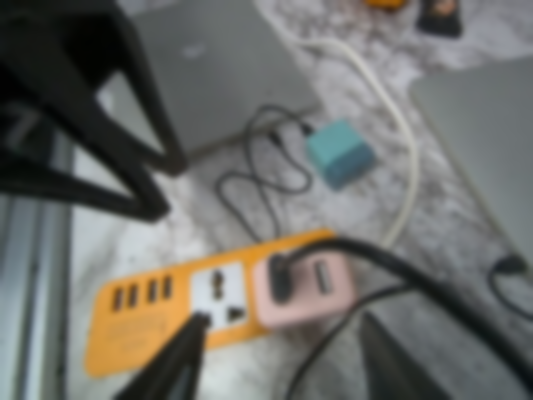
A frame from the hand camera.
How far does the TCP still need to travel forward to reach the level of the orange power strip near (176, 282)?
1.7in.
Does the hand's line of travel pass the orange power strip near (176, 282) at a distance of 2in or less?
No.
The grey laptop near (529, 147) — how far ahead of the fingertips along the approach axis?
5.0in.
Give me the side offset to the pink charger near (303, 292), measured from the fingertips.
Right 0.3in.
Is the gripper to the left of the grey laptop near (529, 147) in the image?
Yes.
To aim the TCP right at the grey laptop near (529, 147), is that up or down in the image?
Up.
